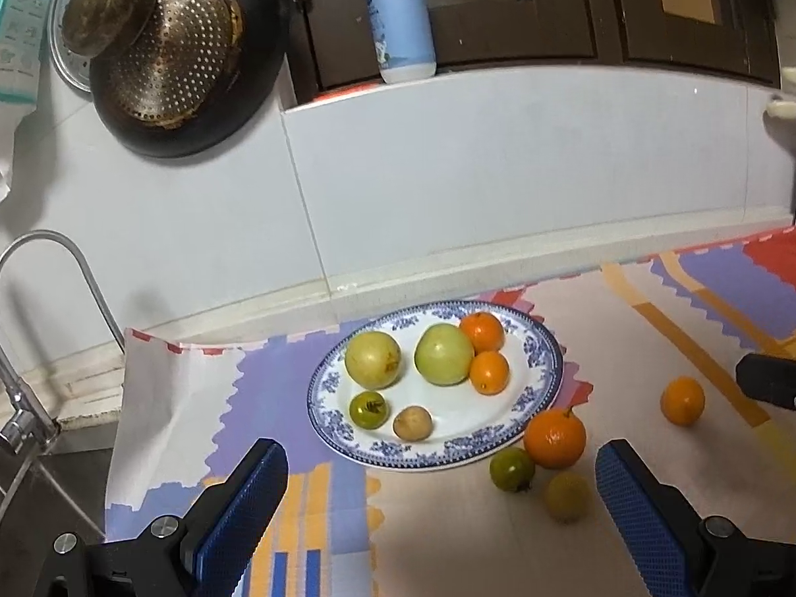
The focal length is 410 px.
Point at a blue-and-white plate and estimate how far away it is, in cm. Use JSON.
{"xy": [473, 426], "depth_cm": 28.8}
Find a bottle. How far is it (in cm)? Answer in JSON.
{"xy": [400, 21], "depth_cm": 30.5}
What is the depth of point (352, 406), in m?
0.296
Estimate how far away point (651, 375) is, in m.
0.303
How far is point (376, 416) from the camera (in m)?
0.296
